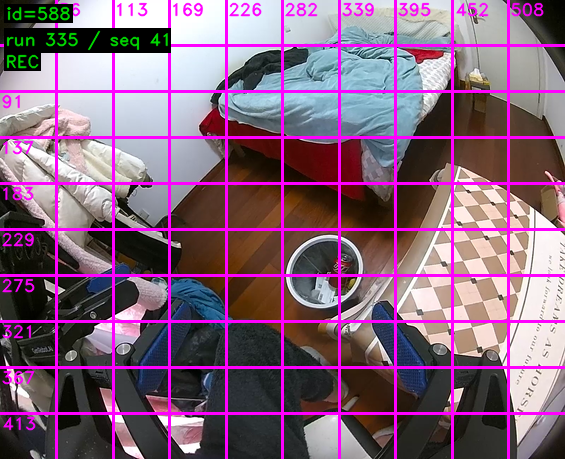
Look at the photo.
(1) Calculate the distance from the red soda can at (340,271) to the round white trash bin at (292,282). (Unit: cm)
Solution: 16.4 centimetres
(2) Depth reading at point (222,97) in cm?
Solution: 131.7 centimetres
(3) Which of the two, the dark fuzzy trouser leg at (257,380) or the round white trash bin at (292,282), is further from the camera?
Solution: The round white trash bin
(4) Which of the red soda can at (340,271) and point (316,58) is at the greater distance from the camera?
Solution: Point (316,58)
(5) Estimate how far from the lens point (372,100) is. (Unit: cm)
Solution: 59.0 centimetres
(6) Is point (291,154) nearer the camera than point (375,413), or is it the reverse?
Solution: Point (375,413)
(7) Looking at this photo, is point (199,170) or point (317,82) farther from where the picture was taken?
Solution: Point (199,170)
